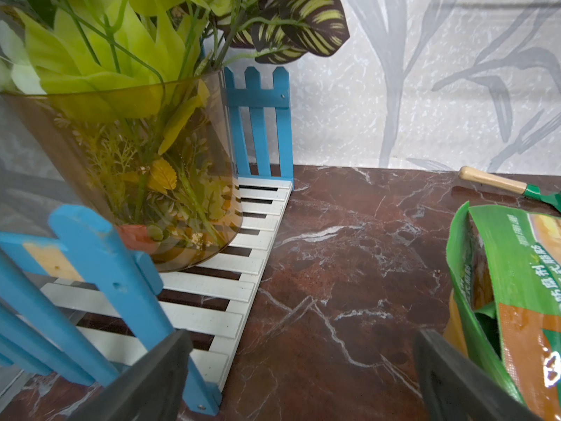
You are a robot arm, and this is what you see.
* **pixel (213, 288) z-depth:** 238 mm
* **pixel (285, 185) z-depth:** 371 mm
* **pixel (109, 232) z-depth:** 83 mm
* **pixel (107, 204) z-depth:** 222 mm
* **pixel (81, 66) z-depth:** 140 mm
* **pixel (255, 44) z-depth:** 200 mm
